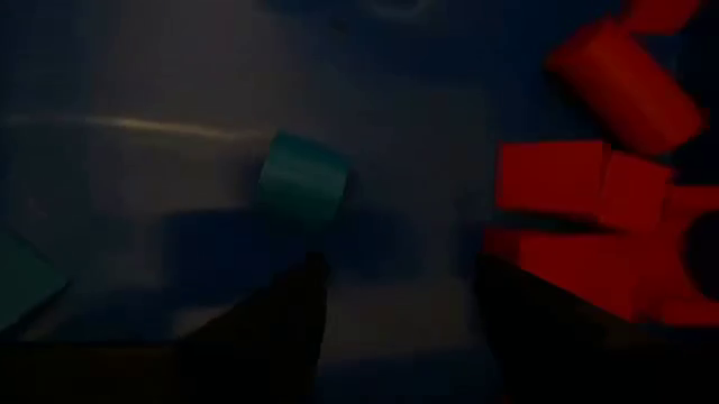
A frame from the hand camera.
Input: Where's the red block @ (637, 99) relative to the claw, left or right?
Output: For the red block @ (637, 99), it's right.
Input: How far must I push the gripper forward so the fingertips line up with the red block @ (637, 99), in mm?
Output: It's 61 millimeters.
